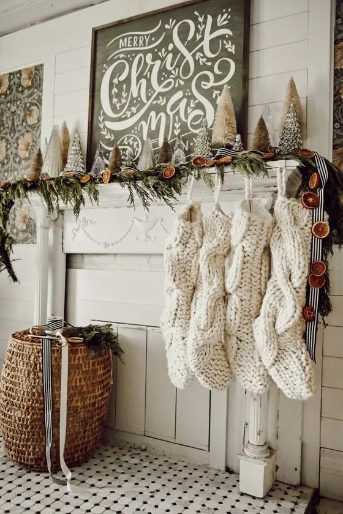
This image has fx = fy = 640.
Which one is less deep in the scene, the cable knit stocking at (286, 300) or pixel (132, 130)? the cable knit stocking at (286, 300)
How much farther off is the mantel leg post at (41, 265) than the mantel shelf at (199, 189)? about 0.32 m
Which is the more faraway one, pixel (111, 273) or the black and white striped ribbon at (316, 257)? pixel (111, 273)
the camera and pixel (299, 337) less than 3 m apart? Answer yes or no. yes
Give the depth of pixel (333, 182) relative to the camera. about 1.81 m
